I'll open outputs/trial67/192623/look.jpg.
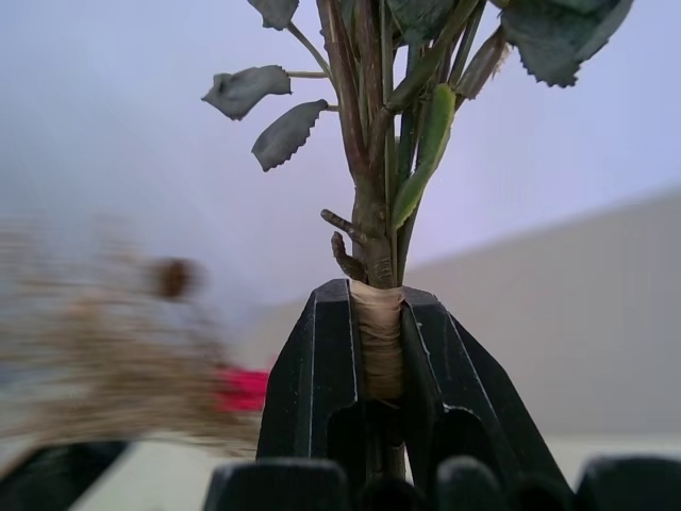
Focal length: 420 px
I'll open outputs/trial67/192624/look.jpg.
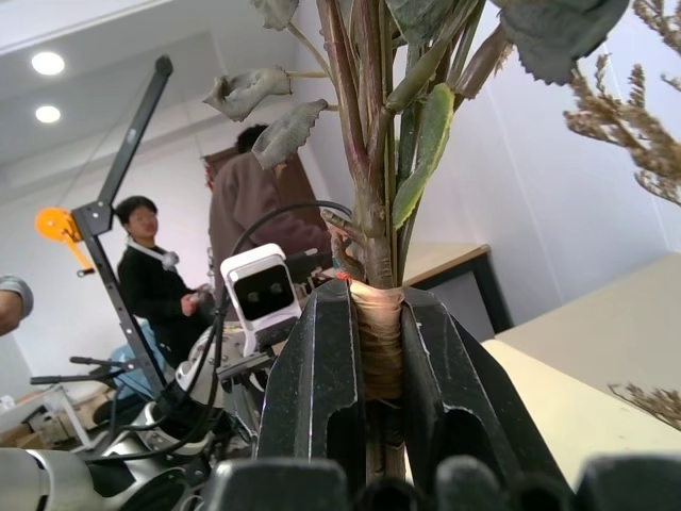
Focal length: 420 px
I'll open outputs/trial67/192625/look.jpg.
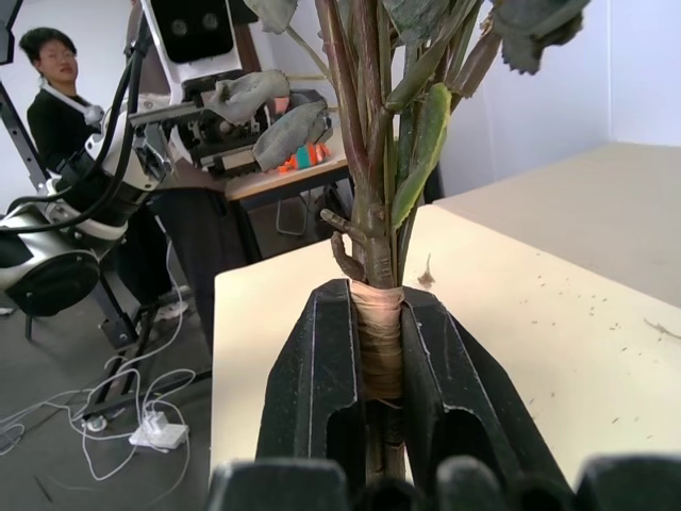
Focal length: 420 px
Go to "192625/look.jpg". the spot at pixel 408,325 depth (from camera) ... 3.1 in
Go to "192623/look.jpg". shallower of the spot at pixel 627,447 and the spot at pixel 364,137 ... the spot at pixel 364,137
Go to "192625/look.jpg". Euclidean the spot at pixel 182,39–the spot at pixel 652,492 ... 10.1 in
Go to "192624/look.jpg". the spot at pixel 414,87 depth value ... 3.1 in
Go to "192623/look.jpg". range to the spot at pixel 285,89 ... 4.4 in
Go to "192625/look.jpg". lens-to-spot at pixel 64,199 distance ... 12.0 in
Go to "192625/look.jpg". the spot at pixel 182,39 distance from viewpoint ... 8.9 in
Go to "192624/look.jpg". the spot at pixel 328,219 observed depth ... 3.7 in
